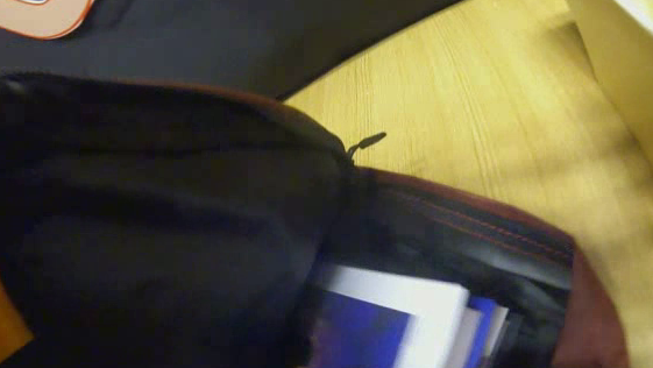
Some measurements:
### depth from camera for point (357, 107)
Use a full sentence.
From the lens, point (357, 107) is about 18.3 inches away.

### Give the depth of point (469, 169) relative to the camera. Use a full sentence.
As far as I can tell, point (469, 169) is 11.6 inches from the camera.

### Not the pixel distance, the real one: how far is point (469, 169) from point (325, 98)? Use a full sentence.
The distance of point (469, 169) from point (325, 98) is about 11.7 inches.

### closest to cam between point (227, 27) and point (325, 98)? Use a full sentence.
Of point (227, 27) and point (325, 98), the camera is closer to point (227, 27).

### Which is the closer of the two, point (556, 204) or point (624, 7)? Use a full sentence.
Between point (556, 204) and point (624, 7), the lens is nearest to point (624, 7).

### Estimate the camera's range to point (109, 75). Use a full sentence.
Seen from the camera, point (109, 75) lies at a depth of 21.0 inches.

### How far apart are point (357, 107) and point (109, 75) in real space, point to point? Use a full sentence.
Measured in 3D, the distance from point (357, 107) to point (109, 75) is 16.6 inches.

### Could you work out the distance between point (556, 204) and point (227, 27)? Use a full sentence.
Measured in 3D, the distance from point (556, 204) to point (227, 27) is 17.5 inches.

